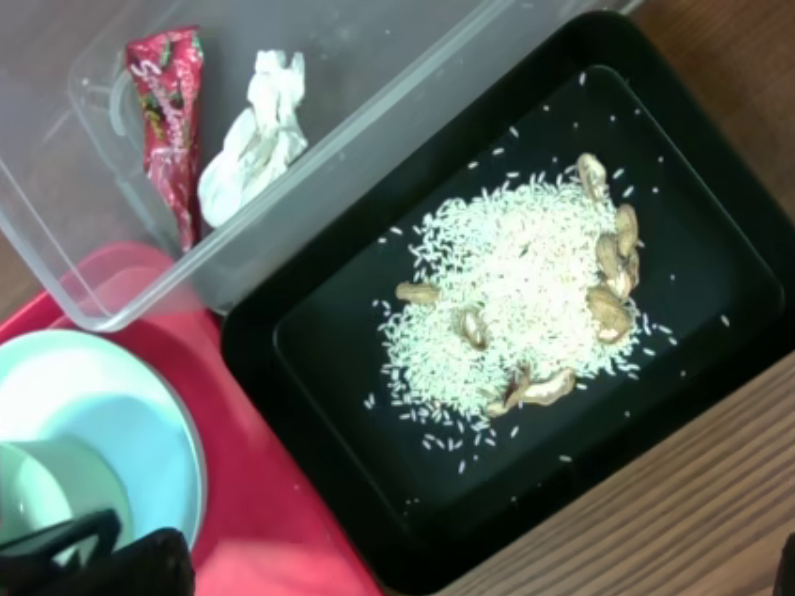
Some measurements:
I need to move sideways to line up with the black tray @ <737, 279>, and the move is 5 inches to the right.
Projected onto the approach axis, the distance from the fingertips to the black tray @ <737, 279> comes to 9 inches.
